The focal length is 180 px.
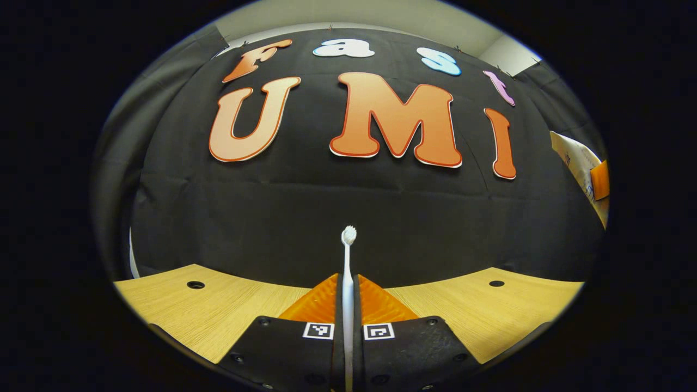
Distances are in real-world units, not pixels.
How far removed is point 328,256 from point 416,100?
58.2 centimetres

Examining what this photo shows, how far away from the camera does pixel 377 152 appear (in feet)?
1.41

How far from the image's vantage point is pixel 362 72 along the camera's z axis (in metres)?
0.41

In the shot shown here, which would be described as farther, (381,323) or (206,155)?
(206,155)

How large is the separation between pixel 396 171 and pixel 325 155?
189 mm

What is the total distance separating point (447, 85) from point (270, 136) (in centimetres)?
64.5

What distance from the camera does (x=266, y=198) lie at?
16.60 inches

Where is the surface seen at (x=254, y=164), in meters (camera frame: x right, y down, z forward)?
(-0.254, -0.112, 0.414)

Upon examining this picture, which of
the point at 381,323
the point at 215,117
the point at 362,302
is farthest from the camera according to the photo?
the point at 215,117

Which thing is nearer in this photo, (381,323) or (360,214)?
(381,323)

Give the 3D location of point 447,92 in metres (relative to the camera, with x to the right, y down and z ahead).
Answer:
(0.354, -0.438, 0.429)

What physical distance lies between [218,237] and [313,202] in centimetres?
34.0

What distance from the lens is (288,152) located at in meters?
0.42

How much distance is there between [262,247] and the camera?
0.43 m

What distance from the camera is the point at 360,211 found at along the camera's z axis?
0.44 m

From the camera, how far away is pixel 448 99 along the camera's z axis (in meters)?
0.43

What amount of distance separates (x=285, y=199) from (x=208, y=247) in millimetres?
347

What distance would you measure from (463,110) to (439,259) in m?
0.58

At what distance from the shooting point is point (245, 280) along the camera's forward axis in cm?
42.0

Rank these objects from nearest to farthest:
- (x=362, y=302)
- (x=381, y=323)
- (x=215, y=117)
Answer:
1. (x=381, y=323)
2. (x=362, y=302)
3. (x=215, y=117)

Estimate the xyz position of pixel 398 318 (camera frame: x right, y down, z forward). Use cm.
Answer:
(2.6, 7.0, 6.8)

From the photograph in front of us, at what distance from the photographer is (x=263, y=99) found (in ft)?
1.33

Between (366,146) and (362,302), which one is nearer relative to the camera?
(362,302)
